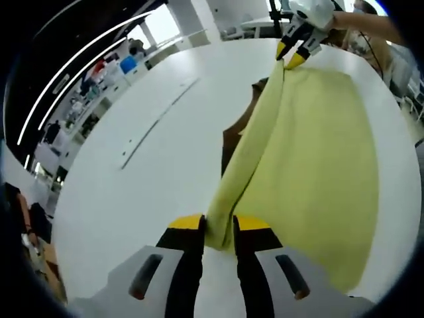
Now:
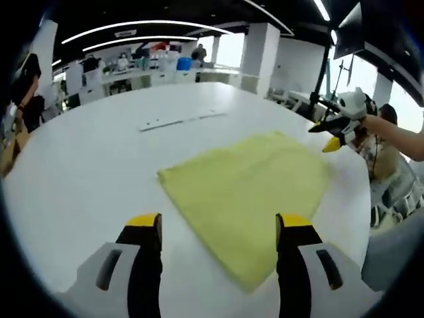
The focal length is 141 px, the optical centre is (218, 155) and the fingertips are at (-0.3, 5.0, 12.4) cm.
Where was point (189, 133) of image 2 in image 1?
[171, 128]
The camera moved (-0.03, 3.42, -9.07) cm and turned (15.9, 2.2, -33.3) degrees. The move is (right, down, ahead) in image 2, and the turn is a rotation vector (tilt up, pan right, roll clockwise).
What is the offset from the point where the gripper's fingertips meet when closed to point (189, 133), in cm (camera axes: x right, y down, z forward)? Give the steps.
In image 1: (171, 128)
Lens distortion: small
With the camera's turn undone = (171, 128) rotated by (-15.9, -2.2, 33.3) degrees = (178, 143)
Parallax in x = 178 - 189 = -11 px
Pixels from centre = 178 - 218 = -40 px
Depth = (focal length * move right - pixels from centre * move ahead) / parallax = (141 * (-0.03) - (-40) * (-9.07)) / (-11) = (-4.23 - 362.8) / (-11) = -367.03 / (-11) = 33.4 cm
Right of the camera ≈ -7.0 cm
Down from the camera ≈ -5.4 cm
From the fingertips = (right, down, depth) - fingertips = (-7.0, -5.4, 33.4) - (-0.3, 5.0, 12.4) = (-6.7, -10.4, 21.0) cm
If I closed now, would that point be between the fingertips? no
